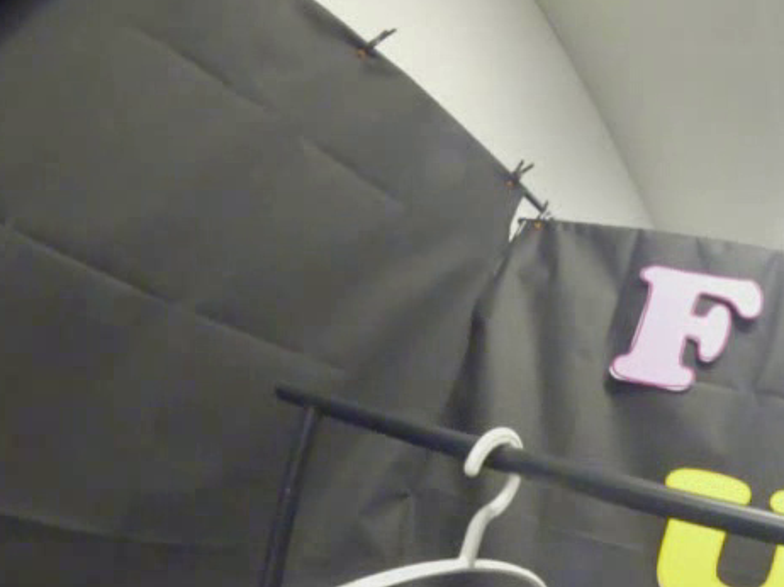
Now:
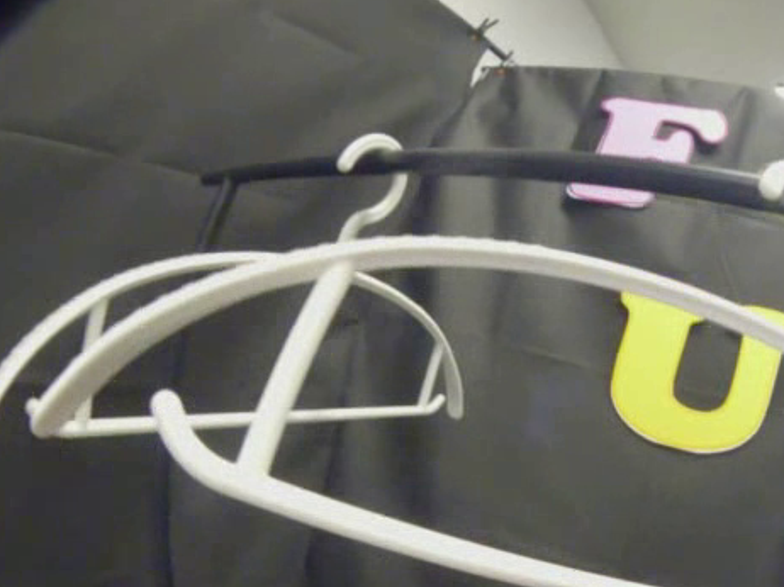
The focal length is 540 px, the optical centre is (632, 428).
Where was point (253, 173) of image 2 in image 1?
[344, 414]
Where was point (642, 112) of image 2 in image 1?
[680, 284]
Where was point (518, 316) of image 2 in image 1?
[566, 504]
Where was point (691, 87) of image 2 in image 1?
[725, 251]
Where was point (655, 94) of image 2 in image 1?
[691, 260]
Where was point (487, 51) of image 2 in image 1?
[524, 200]
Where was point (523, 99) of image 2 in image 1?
[562, 260]
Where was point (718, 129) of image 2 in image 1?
[754, 303]
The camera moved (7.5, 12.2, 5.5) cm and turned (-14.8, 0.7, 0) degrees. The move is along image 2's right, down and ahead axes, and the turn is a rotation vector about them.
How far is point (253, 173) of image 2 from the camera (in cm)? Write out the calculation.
Same point in image 1: (344, 414)
Lens distortion: too large to triangulate
Estimated depth ≈ 31.1 cm
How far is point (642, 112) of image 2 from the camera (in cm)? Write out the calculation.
Same point in image 1: (680, 284)
Lens distortion: too large to triangulate
Estimated depth ≈ 102.7 cm
